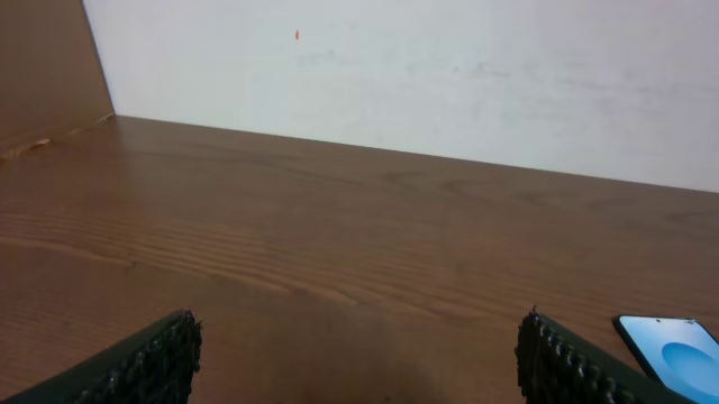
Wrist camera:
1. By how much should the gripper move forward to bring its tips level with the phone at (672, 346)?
14.4 centimeters more.
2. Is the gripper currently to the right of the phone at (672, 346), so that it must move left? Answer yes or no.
No.
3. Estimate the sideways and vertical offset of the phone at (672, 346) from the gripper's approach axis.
It's 25.5 centimeters to the right and 16.4 centimeters down in the gripper's frame.
